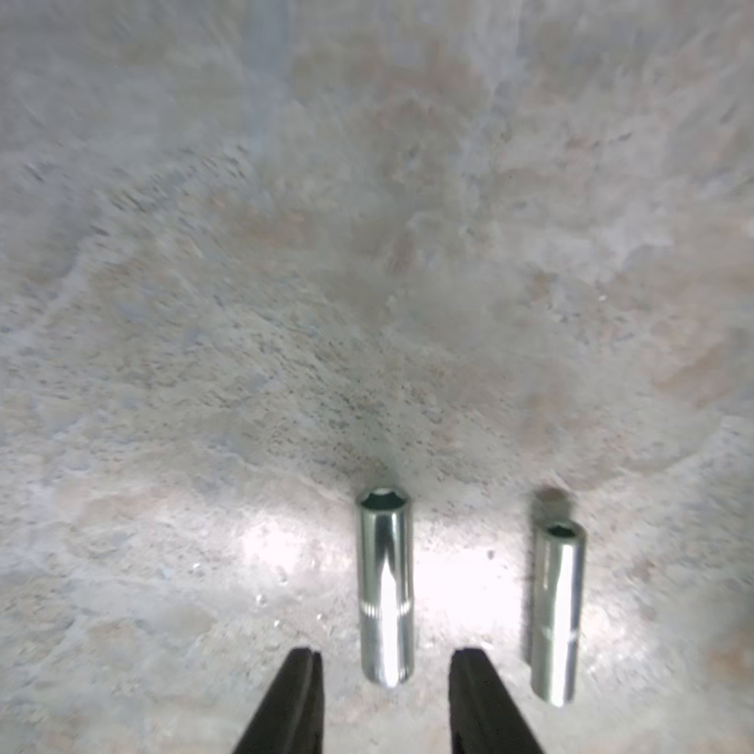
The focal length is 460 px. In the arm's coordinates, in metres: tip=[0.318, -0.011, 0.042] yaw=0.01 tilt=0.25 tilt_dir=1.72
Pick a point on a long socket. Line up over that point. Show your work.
Long socket: pixel (385, 585)
Where the gripper would land: (390, 588)
Gap right in the picture ≈ -0.001 m
Gap up in the picture ≈ 0.001 m
Picture right, in the arm's axes = (cos(yaw), sin(yaw)) = (cos(0.01), sin(0.01)) = (1.000, 0.010)
Picture up, in the arm's axes = (-sin(yaw), cos(yaw)) = (-0.010, 1.000)
Move = gap right × picture right + gap up × picture up = -0.001 × (1.000, 0.010) + 0.001 × (-0.010, 1.000) = (-0.001, 0.001) m
Target = tip + move = (0.318, -0.011) + (-0.001, 0.001) = (0.317, -0.010) m
Length of the move = √((-0.001)² + 0.001²) = 0.001 m
Lined up before the move (within 0.02 m)? 0.001 < 0.02, so yes
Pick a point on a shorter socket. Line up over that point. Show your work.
Shorter socket: pixel (557, 612)
Where the gripper would land: (390, 588)
Gap right in the picture ≈ 0.043 m
Gap up in the picture ≈ -0.001 m
Picture right, in the arm's axes = (cos(yaw), sin(yaw)) = (cos(0.01), sin(0.01)) = (1.000, 0.010)
Picture up, in the arm's axes = (-sin(yaw), cos(yaw)) = (-0.010, 1.000)
Move = gap right × picture right + gap up × picture up = 0.043 × (1.000, 0.010) + (-0.001) × (-0.010, 1.000) = (0.043, -0.001) m
Target = tip + move = (0.318, -0.011) + (0.043, -0.001) = (0.361, -0.012) m
Length of the move = √(0.043² + (-0.001)²) = 0.043 m
Lined up before the move (within 0.02 m)? 0.043 ≥ 0.02, so no
